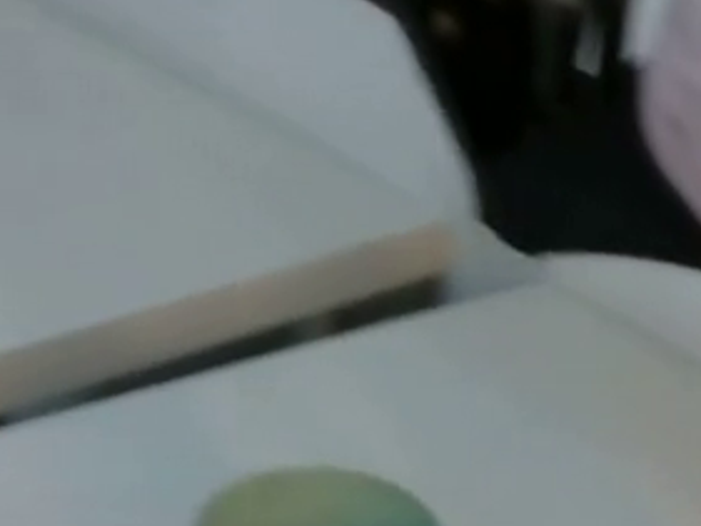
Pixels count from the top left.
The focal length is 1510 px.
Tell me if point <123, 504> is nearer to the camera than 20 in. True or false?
False.
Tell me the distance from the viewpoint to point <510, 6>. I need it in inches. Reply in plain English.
Measured from the camera, point <510, 6> is 12.1 in away.
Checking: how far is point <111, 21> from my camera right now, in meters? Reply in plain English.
From where the picture was taken, point <111, 21> is about 1.152 m away.
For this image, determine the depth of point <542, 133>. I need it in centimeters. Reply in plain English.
The distance between the lens and point <542, 133> is 29.4 cm.
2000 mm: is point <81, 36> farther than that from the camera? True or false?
False.
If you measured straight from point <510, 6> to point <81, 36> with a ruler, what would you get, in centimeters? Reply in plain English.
Measured in 3D, the distance from point <510, 6> to point <81, 36> is 90.2 cm.
